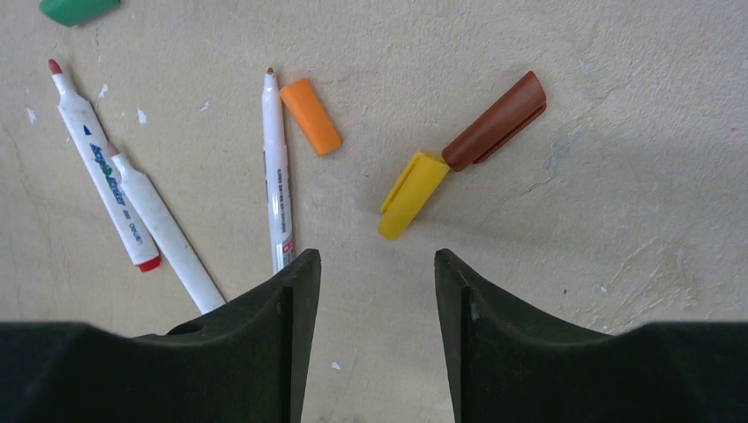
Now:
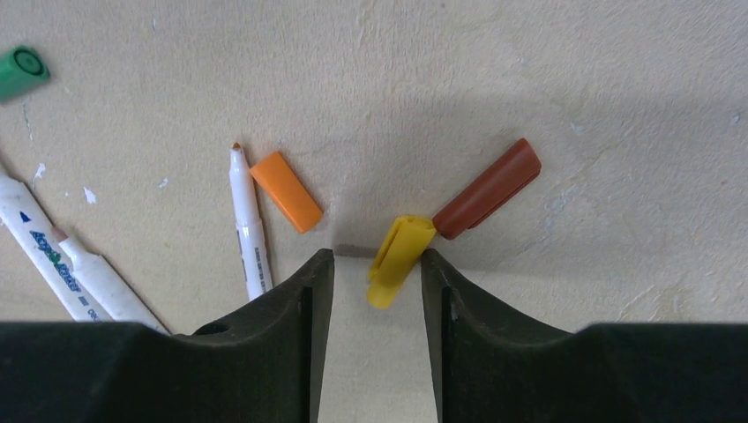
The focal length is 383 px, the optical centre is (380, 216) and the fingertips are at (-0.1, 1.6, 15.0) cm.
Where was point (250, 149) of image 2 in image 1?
[282, 76]
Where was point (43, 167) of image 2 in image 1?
[106, 88]
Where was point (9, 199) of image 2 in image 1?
[76, 113]
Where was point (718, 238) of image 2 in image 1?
[726, 189]
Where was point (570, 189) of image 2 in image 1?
[576, 130]
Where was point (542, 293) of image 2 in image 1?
[544, 237]
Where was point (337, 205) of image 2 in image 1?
[355, 135]
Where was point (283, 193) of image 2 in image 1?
[308, 120]
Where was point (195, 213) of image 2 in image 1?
[229, 137]
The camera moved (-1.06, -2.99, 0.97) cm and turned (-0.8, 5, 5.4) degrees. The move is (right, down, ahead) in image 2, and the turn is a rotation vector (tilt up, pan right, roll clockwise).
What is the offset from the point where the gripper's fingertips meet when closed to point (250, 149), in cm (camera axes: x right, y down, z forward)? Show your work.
Same point in image 1: (282, 76)
Lens distortion: small
Corrected for the turn = (282, 76) rotated by (0.8, -5, -5.4) degrees = (231, 78)
Parallax in y = 78 - 149 = -71 px
Pixels from centre = 78 - 216 = -138 px
Depth = (focal length * move down - pixels from centre * move ahead) / parallax = (383 * (-2.99) - (-138) * 0.97) / (-71) = (-1145.17 - (-133.86)) / (-71) = -1011.31 / (-71) = 14.2 cm
Right of the camera = (x - centre x) * depth / focal length = (250 - 380) * 14.2 / 383 = -4.8 cm
Down from the camera = (y - centre y) * depth / focal length = (149 - 216) * 14.2 / 383 = -2.5 cm
Offset = (right, down, depth) - fingertips = (-4.8, -2.5, 14.2) - (-0.1, 1.6, 15.0) = (-4.7, -4.1, -0.8) cm
Would closing now pinch that exact spot? no
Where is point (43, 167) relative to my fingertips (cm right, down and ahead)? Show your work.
Same point in image 1: (106, 88)
Lens distortion: small
Corrected for the turn = (106, 88) rotated by (0.8, -5, -5.4) degrees = (38, 103)
Parallax in y = 103 - 167 = -64 px
Pixels from centre = 103 - 216 = -113 px
Depth = (focal length * move down - pixels from centre * move ahead) / parallax = (383 * (-2.99) - (-113) * 0.97) / (-64) = (-1145.17 - (-109.61)) / (-64) = -1035.56 / (-64) = 16.2 cm
Right of the camera: about -14.5 cm
Down from the camera: about -2.1 cm
Offset = (right, down, depth) - fingertips = (-14.5, -2.1, 16.2) - (-0.1, 1.6, 15.0) = (-14.4, -3.7, 1.2) cm
Would closing now pinch that exact spot? no
